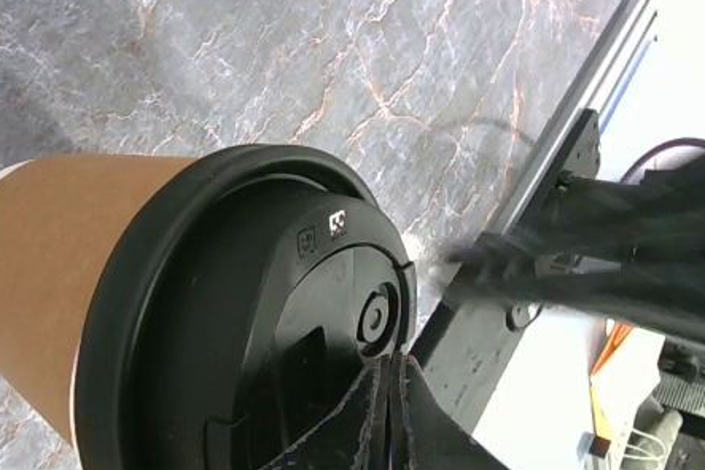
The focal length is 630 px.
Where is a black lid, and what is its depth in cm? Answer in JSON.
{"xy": [255, 282], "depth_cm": 10.5}
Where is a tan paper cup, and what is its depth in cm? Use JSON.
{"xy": [29, 239], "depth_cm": 13.1}
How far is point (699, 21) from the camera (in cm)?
65.0
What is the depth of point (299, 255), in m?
0.114
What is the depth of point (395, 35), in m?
0.298
